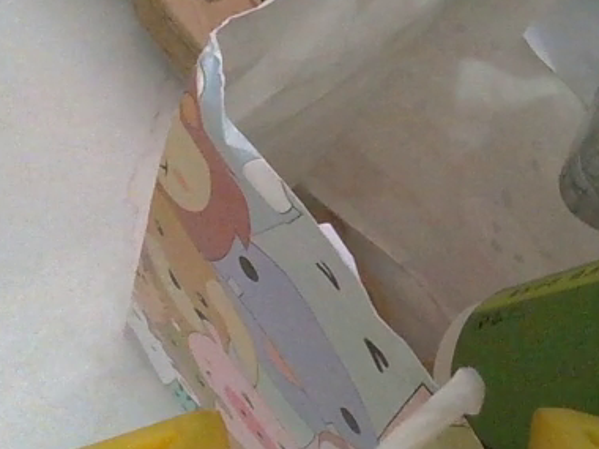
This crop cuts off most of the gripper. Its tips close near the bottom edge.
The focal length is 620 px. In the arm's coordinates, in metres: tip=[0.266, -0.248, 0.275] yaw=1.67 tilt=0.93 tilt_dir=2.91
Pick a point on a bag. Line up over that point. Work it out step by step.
Bag: pixel (383, 106)
Spot straight below the gripper: (378, 442)
Error right in the picture ≈ 0.043 m
Error up in the picture ≈ 0.124 m
Picture right, in the arm's axes = (cos(yaw), sin(yaw)) = (cos(1.67), sin(1.67)) = (-0.099, 0.995)
Picture up, in the arm's axes = (-sin(yaw), cos(yaw)) = (-0.995, -0.099)
Move = error right * picture right + error up * picture up = 0.043 * (-0.099, 0.995) + 0.124 * (-0.995, -0.099) = (-0.128, 0.031) m
Goal = tip + move = (0.266, -0.248) + (-0.128, 0.031) = (0.138, -0.217) m
Length of the move = sqrt((-0.128)^2 + 0.031^2) = 0.132 m
Already lined up (within 0.02 m)? 0.132 >= 0.02, so no
